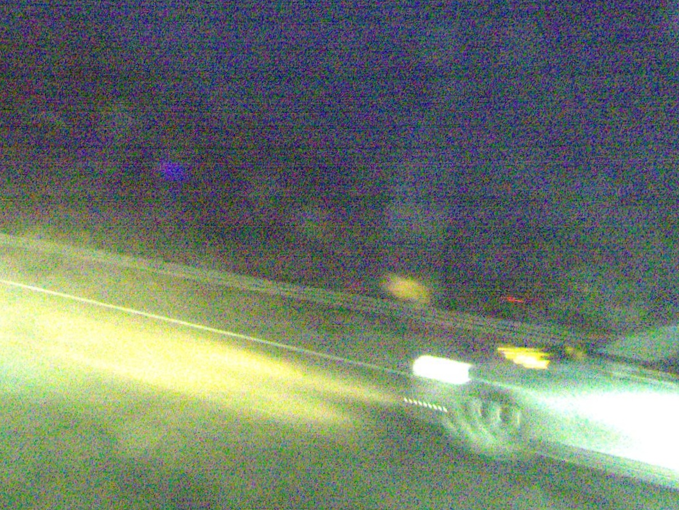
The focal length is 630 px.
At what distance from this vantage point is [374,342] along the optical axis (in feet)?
42.6

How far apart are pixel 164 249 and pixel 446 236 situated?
11545mm

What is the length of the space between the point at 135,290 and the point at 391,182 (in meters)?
7.07

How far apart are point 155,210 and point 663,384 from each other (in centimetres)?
7598

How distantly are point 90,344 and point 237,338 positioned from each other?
2.82 m

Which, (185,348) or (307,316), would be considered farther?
(307,316)

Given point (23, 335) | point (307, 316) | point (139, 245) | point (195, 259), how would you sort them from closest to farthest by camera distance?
point (23, 335) → point (307, 316) → point (195, 259) → point (139, 245)

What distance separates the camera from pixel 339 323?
13691 millimetres

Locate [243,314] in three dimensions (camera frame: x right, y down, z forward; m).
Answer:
(-2.21, 1.32, 14.44)

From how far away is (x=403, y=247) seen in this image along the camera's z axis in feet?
48.9

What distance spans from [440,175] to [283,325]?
488 cm

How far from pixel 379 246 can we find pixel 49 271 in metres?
9.72

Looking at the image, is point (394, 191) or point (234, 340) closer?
point (234, 340)

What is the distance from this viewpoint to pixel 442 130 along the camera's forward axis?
14769 mm

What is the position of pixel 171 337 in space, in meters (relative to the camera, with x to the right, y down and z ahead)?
(-2.64, 1.24, 9.69)

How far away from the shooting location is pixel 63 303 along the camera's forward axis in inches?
457

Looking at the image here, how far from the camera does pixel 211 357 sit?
8.32m

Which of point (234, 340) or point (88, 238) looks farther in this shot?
point (88, 238)

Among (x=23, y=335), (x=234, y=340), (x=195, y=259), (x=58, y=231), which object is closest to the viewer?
(x=23, y=335)

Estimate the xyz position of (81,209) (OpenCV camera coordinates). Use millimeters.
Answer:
(-11990, -2010, 28275)

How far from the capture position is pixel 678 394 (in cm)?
492

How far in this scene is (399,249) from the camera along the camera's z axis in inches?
587

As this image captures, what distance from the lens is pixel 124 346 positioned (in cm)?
813
